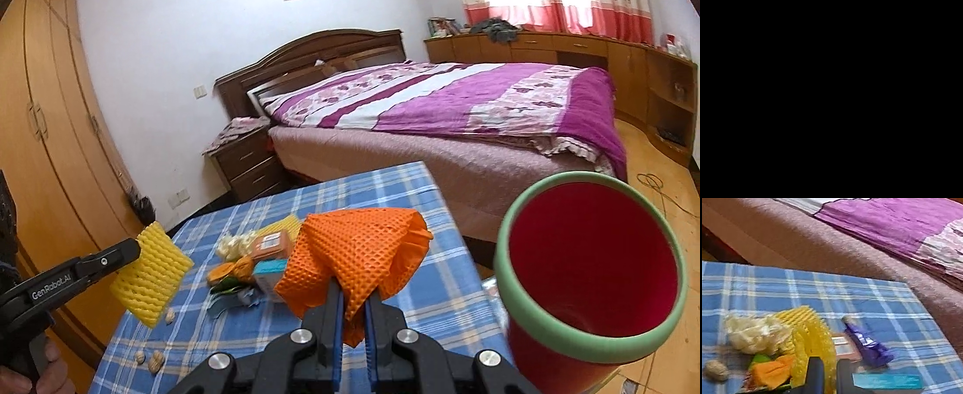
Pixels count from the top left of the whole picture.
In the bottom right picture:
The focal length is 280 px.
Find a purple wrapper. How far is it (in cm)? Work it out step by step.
Location: (868, 348)
Opposite edges: (844, 331), (886, 365)
Span in the image = sqrt((886 - 844)**2 + (365 - 331)**2) = 54 px
Actual span ~ 7.1 cm
Distance from the camera = focal length * actual span / span in the image = 280 * 7.1 / 54 = 36.8 cm
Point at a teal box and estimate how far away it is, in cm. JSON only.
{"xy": [889, 386], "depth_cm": 25.7}
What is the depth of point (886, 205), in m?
1.384
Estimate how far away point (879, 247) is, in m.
0.942
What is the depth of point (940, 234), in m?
1.094
